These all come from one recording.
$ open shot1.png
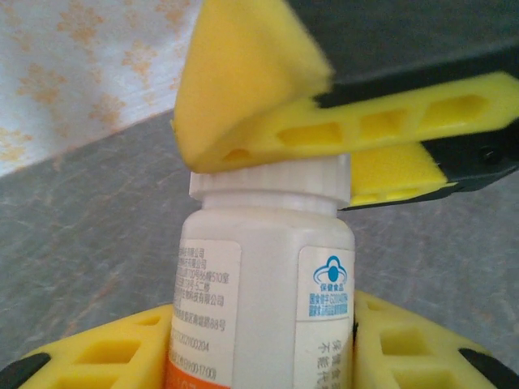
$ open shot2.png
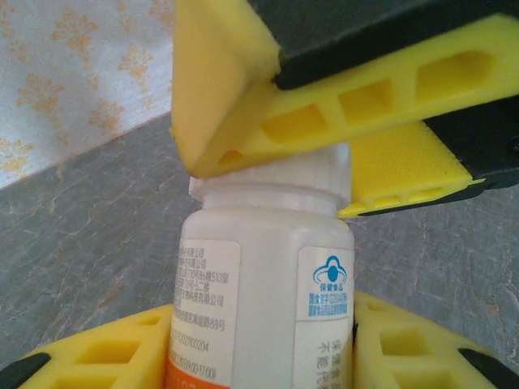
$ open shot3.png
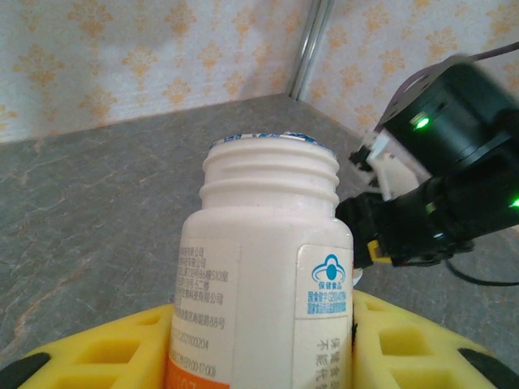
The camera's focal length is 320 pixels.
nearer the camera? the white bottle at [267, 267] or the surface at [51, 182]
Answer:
white bottle at [267, 267]
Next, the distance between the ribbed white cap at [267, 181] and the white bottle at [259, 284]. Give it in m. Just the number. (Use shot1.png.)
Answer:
0.021
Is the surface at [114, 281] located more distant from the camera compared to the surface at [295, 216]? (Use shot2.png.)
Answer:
yes
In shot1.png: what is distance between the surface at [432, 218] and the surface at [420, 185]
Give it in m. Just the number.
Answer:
0.359
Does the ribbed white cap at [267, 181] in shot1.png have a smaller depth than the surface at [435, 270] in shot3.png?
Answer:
yes
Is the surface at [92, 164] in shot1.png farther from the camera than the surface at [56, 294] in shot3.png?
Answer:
yes
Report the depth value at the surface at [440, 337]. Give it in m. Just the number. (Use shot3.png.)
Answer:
0.064
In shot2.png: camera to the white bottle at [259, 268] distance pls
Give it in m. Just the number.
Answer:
0.063
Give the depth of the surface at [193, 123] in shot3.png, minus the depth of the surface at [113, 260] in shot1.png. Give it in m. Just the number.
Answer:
0.249
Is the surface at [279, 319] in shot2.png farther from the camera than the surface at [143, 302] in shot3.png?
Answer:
no
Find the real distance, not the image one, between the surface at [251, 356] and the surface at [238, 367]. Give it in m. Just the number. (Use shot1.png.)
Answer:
0.003
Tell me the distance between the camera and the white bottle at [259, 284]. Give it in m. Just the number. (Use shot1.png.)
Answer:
0.062
